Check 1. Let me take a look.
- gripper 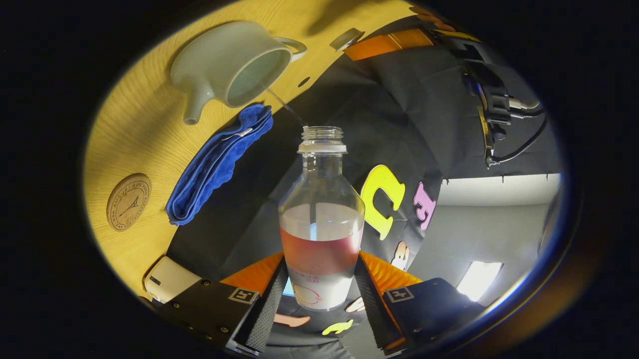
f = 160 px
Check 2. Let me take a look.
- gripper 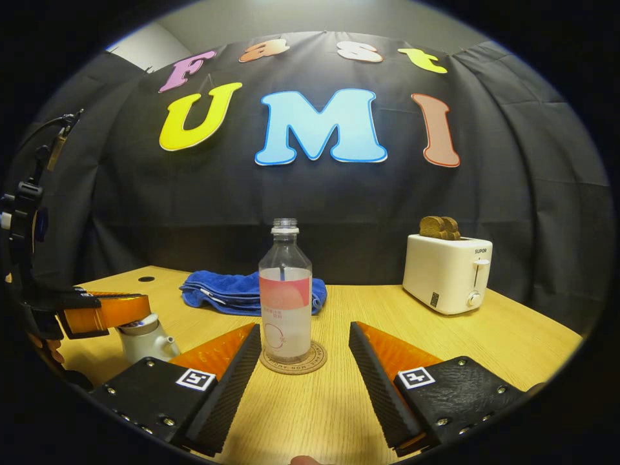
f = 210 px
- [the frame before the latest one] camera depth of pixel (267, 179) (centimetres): 47.5
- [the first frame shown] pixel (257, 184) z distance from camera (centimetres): 45.8
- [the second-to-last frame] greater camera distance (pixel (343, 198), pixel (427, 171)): pixel (427, 171)
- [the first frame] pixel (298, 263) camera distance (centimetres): 9.3
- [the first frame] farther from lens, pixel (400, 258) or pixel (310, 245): pixel (400, 258)
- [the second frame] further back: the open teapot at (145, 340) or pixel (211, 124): pixel (211, 124)
